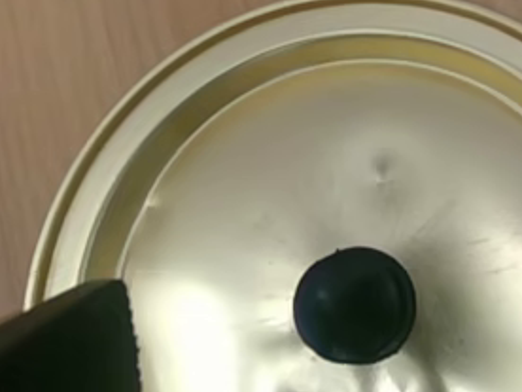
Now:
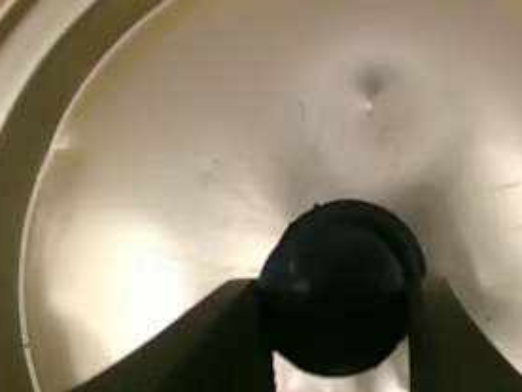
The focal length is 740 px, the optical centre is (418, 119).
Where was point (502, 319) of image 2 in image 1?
[471, 341]
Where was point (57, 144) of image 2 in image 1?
[149, 203]
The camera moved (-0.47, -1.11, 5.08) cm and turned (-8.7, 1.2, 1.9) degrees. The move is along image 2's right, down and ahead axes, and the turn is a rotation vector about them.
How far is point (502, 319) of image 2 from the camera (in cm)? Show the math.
In image 1: (471, 341)
Lens distortion: small
With the camera's turn undone = (471, 341) rotated by (8.7, -1.2, -1.9) degrees = (459, 221)
Shift in y = 221 - 319 = -98 px
Pixels from centre = 221 - 119 = 102 px
Depth = (focal length * move down - pixels from centre * move ahead) / shift = (740 * (-1.11) - 102 * 5.08) / (-98) = (-821.4 - 518.16) / (-98) = -1339.56 / (-98) = 13.7 cm
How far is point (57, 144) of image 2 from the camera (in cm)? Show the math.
In image 1: (149, 203)
Lens distortion: small
With the camera's turn undone = (149, 203) rotated by (8.7, -1.2, -1.9) degrees = (134, 100)
Shift in x = 134 - 57 = 77 px
Pixels from centre = 134 - 418 = -284 px
Depth = (focal length * move right - pixels from centre * move ahead) / shift = (740 * (-0.47) - (-284) * 5.08) / 77 = (-347.8 - (-1442.72)) / 77 = 1094.92 / 77 = 14.2 cm
